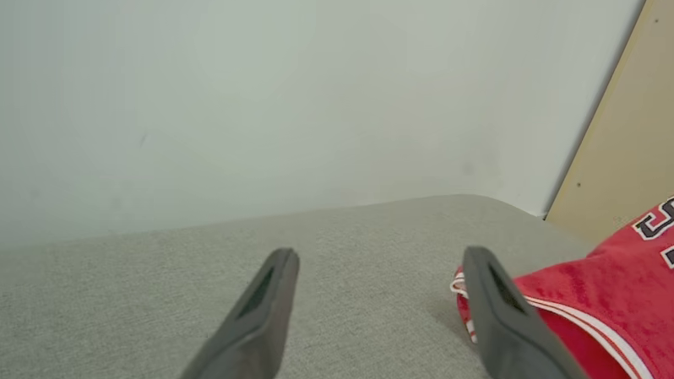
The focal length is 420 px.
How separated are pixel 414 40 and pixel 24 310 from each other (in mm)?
695

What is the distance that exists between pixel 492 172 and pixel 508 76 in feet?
0.843

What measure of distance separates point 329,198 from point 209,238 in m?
0.441

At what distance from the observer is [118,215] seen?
597 mm

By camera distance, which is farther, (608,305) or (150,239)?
(150,239)

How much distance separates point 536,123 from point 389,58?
579 millimetres

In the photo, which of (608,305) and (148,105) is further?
(148,105)

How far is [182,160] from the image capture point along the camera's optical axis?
617 mm

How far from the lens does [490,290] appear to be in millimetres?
82

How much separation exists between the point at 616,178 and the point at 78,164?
1300 mm

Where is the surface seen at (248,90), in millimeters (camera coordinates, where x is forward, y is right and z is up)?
(629, -129, 145)

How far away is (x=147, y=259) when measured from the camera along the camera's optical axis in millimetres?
331

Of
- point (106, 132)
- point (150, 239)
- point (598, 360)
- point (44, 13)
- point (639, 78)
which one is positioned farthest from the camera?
point (639, 78)

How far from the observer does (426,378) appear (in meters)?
0.252

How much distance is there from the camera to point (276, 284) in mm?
93

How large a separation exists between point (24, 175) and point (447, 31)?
0.707m

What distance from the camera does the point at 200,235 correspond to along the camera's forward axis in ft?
1.260

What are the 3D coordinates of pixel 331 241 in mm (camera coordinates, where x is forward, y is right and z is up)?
(409, -6, -51)

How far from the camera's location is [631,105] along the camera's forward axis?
3.676ft

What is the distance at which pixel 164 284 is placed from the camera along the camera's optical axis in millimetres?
302

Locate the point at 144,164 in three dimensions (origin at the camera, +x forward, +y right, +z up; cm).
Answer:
(58.6, -26.0, 3.4)

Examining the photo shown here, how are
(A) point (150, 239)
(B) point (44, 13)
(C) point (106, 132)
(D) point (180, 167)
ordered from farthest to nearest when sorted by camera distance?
(D) point (180, 167)
(C) point (106, 132)
(B) point (44, 13)
(A) point (150, 239)

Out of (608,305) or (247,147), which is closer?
(608,305)
